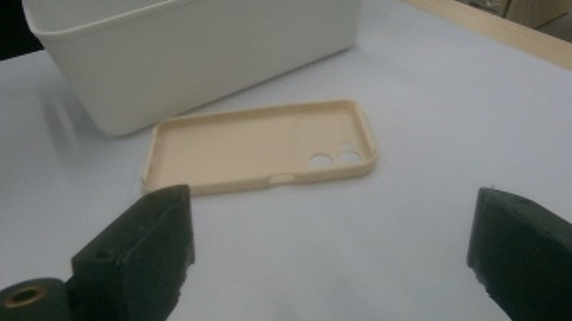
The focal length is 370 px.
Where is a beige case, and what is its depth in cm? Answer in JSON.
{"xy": [261, 147], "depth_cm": 28.4}
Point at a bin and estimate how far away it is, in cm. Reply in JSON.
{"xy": [194, 46], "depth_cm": 28.1}
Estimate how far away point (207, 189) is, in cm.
25.4
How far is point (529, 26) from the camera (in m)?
1.734
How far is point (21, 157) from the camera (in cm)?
29.2
